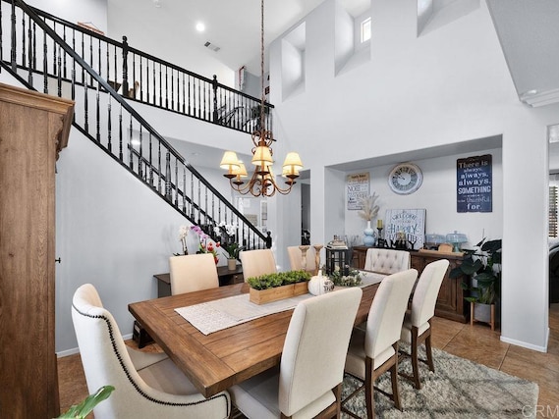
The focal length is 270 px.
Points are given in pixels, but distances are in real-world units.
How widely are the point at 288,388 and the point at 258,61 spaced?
7.37 metres

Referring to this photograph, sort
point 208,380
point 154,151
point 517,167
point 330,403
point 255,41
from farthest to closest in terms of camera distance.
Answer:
point 255,41, point 154,151, point 517,167, point 330,403, point 208,380

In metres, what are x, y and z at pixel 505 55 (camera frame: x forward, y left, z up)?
(1.99, -1.60, 1.10)

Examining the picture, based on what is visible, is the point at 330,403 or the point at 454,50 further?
the point at 454,50

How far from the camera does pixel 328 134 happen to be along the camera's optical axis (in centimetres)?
470

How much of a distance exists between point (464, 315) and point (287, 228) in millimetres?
3297

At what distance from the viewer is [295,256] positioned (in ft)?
10.6

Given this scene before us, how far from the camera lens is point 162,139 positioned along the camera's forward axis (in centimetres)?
311

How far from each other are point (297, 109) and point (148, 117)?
8.98ft

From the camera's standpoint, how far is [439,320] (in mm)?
3674

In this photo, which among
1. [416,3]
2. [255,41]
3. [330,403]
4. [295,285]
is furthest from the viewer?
[255,41]

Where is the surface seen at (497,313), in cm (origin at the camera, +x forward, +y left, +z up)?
(346, -268, -128)

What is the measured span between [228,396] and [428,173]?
429cm

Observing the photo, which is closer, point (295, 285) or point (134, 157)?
point (295, 285)

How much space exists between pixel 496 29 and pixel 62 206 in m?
3.63

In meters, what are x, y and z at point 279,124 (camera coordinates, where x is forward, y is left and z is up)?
(5.71, 0.01, 1.81)

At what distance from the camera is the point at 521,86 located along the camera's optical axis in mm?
2535

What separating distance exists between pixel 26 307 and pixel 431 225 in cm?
476

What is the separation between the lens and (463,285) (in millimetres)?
3537

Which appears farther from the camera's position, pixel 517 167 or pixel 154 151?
pixel 154 151

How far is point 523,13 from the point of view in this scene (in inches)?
61.7

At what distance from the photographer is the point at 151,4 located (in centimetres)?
511

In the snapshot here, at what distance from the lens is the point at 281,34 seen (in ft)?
19.2
